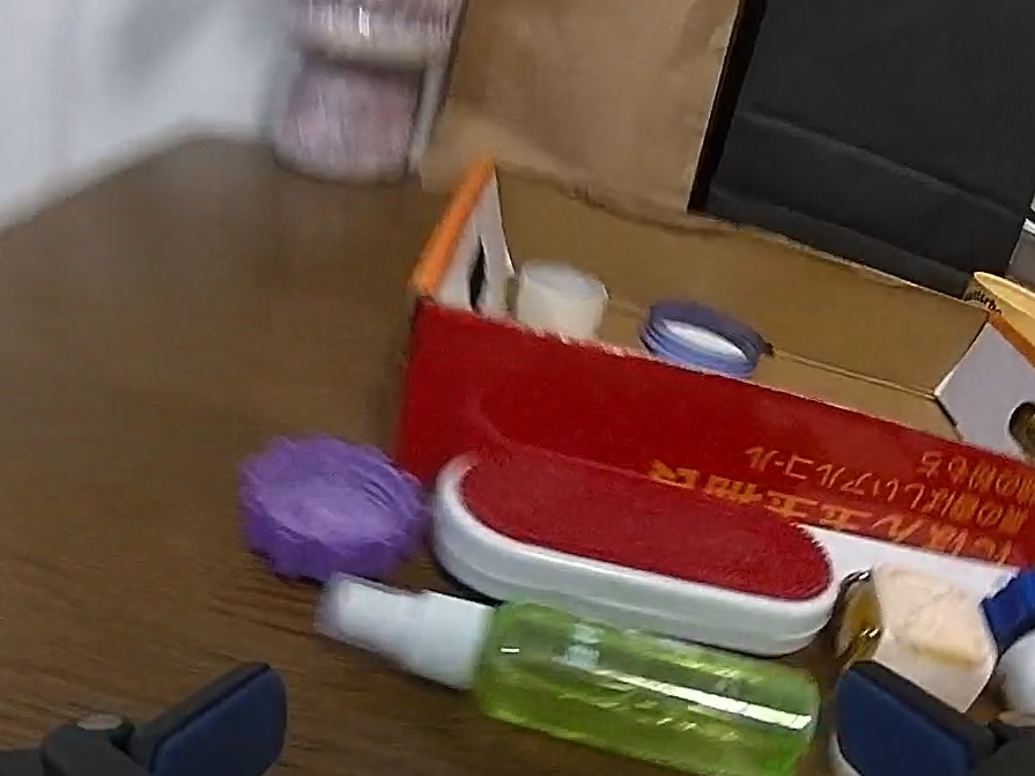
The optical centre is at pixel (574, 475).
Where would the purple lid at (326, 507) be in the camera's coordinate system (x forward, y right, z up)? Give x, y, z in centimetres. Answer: (24.6, -6.9, -1.5)
